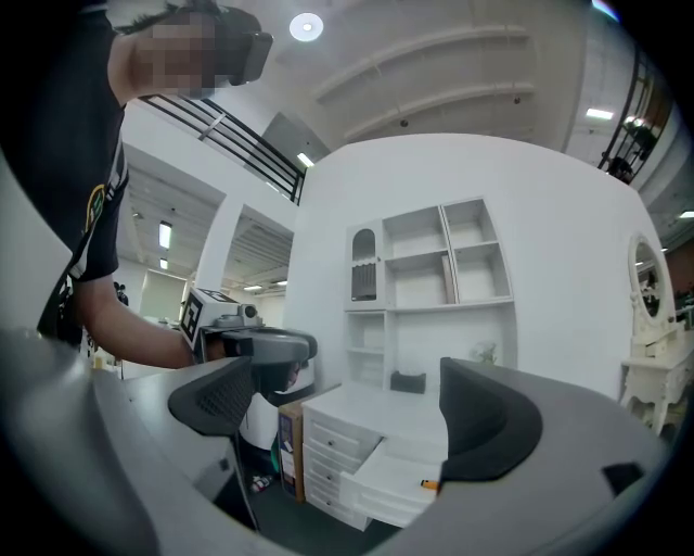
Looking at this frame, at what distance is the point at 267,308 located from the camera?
4909mm

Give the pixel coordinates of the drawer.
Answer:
(380, 478)

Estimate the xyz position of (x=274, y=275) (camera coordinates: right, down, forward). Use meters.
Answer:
(-1.770, -0.106, 3.890)

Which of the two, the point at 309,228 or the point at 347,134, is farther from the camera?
the point at 347,134

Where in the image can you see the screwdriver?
[431,484]

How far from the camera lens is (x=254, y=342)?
0.151m

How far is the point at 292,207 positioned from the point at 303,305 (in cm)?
129.4

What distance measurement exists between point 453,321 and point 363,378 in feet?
2.414

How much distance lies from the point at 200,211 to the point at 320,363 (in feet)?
7.191

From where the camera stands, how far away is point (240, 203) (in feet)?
4.611

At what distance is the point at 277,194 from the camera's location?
5.902ft

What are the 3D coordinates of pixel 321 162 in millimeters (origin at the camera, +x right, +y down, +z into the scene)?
(-375, -1797, 2188)

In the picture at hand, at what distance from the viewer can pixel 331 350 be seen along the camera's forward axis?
1312 millimetres

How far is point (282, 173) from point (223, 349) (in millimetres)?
2774

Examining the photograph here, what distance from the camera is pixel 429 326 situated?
38.81 inches

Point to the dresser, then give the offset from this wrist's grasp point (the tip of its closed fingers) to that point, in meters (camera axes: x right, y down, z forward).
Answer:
(332, 418), offset (-0.051, 0.538, 0.467)

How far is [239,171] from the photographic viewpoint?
136.8cm

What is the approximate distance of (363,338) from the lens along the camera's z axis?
1.201 m

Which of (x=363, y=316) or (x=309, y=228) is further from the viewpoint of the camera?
(x=309, y=228)

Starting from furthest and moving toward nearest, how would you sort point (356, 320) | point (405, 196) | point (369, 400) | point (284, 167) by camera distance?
point (284, 167)
point (405, 196)
point (356, 320)
point (369, 400)
